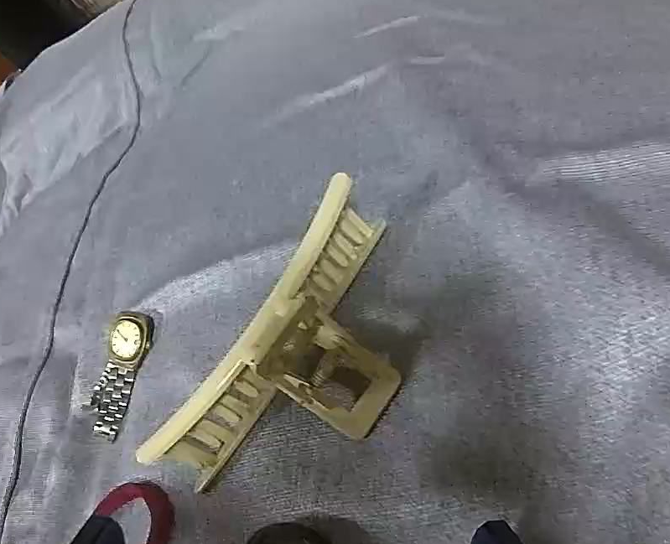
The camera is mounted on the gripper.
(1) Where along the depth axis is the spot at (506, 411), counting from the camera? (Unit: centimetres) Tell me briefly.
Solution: Maybe 13.9 centimeters.
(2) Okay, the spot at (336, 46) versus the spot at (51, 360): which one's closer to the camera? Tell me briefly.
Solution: It looks like the spot at (51, 360) is nearer.
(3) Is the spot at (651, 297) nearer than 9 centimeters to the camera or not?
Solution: nope
